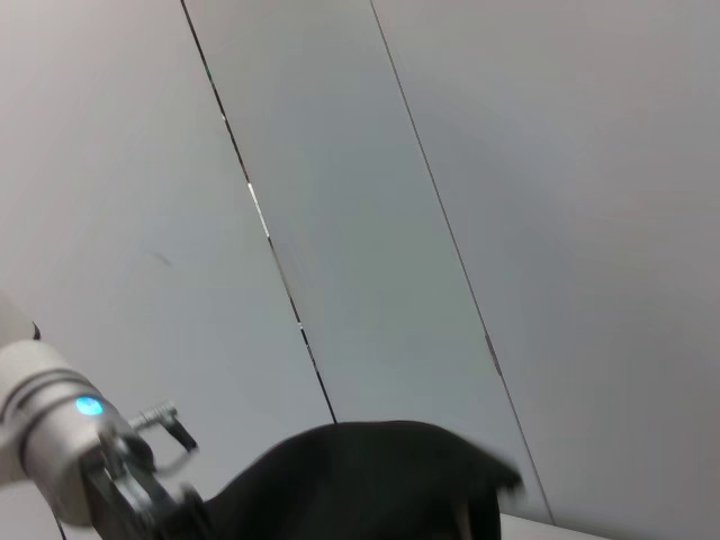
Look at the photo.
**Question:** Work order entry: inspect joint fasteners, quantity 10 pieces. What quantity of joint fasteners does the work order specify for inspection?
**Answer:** The work order specifies 10 pieces.

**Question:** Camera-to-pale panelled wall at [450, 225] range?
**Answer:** 72.7 cm.

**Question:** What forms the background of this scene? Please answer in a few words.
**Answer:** A pale panelled wall

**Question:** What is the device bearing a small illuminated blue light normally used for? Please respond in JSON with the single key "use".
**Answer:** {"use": "moving and handling objects automatically"}

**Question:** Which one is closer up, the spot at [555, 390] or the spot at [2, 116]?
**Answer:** The spot at [555, 390].

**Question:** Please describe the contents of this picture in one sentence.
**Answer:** Part of a light-coloured robotic arm appears at the lower left beside a blurred black object, in front of pale panels separated by thin slanting seams.

